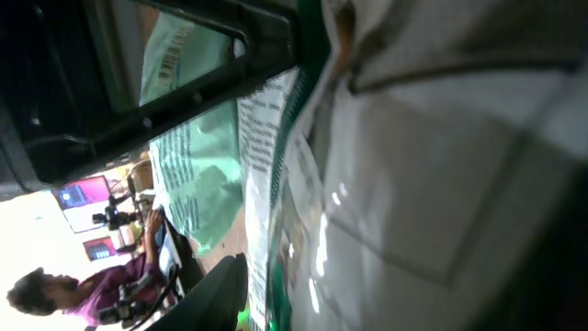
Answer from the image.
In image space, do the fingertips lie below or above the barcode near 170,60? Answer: Below
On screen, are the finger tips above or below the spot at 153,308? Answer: Above
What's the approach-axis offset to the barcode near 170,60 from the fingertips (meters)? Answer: 0.052 meters
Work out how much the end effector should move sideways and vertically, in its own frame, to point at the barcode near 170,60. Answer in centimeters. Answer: Left: 4.8 centimeters and up: 6.0 centimeters
